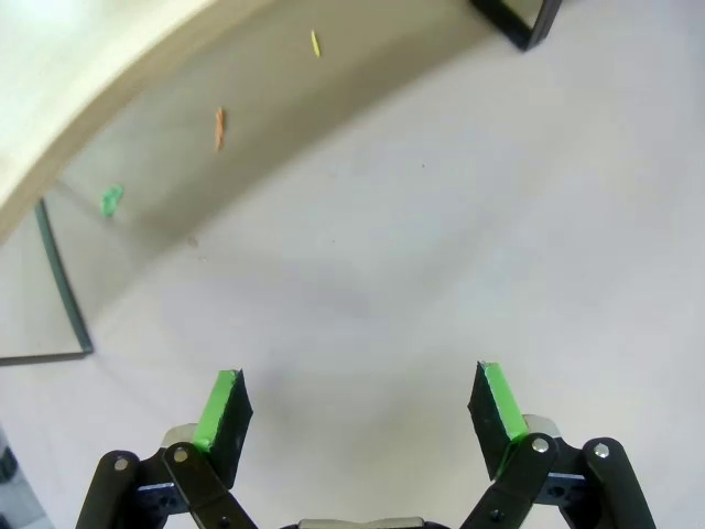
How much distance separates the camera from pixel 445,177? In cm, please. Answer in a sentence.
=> Its depth is about 24.3 cm.
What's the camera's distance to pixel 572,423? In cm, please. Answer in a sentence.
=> The depth is 22.0 cm.
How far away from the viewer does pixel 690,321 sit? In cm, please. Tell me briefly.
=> About 21.2 cm.
